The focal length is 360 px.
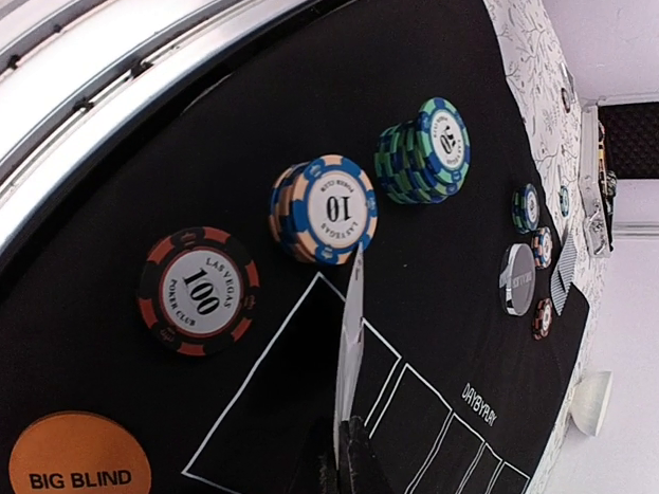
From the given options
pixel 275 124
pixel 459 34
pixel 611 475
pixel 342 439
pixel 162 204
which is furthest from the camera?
pixel 611 475

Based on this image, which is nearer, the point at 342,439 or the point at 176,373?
the point at 342,439

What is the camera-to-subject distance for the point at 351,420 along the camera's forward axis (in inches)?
3.44

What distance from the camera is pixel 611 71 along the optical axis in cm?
47.5

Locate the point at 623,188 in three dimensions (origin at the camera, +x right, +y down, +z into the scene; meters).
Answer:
(0.676, -0.134, 0.631)

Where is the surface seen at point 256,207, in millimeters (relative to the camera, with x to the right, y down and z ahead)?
(-26, -14, 124)

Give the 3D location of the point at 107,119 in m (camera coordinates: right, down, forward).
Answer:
(-0.068, -0.039, 0.092)

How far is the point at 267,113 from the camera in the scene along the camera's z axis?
0.411ft

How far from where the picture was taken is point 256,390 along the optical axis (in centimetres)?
12.4

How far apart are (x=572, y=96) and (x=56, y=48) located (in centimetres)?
66.4

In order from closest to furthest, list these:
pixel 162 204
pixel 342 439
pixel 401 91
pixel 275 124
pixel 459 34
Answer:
pixel 342 439
pixel 162 204
pixel 275 124
pixel 401 91
pixel 459 34

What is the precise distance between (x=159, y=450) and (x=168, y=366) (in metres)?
0.031

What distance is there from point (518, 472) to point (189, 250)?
395 millimetres

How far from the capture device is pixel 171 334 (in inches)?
3.83

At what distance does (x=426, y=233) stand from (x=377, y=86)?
0.081 metres

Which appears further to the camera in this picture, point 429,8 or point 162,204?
point 429,8

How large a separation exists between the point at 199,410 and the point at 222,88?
11.2 cm

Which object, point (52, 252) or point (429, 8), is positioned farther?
point (429, 8)

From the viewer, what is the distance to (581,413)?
18.17 inches

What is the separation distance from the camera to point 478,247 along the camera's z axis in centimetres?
22.8

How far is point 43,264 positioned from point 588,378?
0.715 metres

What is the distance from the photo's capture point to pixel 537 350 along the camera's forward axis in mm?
321

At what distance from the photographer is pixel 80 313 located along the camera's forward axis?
0.086 metres
